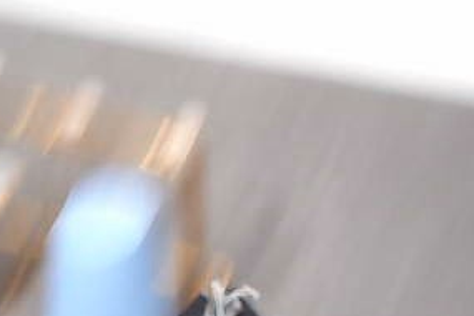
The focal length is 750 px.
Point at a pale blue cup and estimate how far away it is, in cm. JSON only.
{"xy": [107, 268], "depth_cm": 41.5}
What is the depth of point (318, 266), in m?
0.599
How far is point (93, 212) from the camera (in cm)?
42.6
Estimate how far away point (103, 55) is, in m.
0.846
